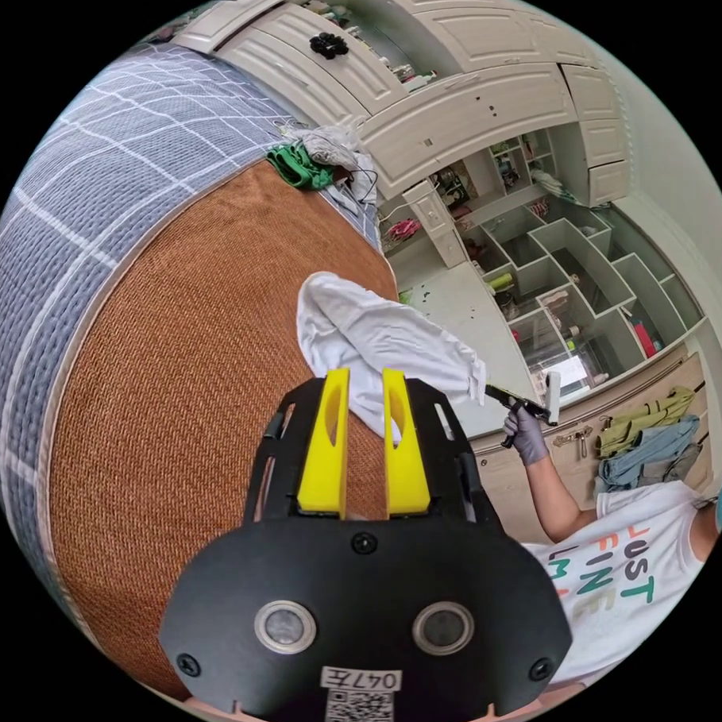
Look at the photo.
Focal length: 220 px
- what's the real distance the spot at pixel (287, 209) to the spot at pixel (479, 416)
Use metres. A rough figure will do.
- Approx. 1.8 m
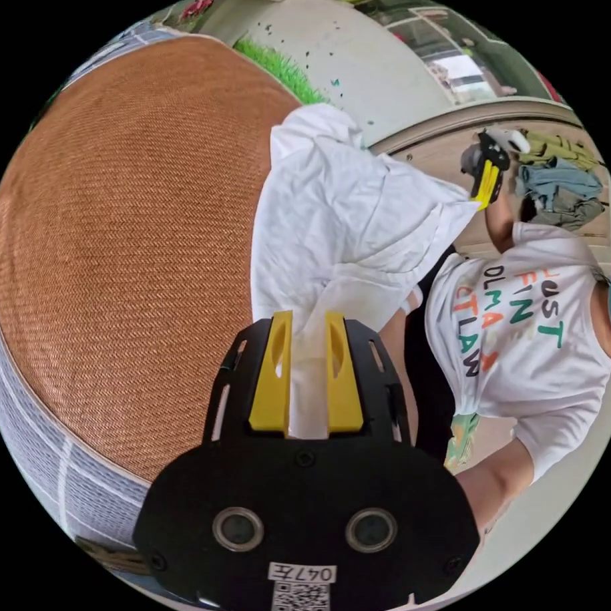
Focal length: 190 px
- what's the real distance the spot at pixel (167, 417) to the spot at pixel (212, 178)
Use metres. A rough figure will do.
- Approx. 0.3 m
